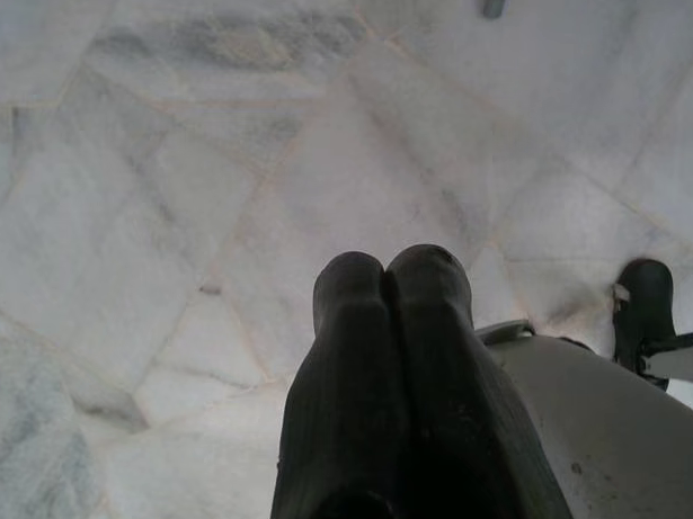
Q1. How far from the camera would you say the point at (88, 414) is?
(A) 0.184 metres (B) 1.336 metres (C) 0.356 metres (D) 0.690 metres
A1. D

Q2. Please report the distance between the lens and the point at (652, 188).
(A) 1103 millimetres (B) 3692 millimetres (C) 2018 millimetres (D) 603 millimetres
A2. D

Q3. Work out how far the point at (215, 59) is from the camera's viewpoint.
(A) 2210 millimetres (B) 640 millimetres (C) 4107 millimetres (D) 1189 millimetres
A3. B

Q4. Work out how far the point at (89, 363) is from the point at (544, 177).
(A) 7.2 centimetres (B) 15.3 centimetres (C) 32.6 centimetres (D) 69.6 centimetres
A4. D

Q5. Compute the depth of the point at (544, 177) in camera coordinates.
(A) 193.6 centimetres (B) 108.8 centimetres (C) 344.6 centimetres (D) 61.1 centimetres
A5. D

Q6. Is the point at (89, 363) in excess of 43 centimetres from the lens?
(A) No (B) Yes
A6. B

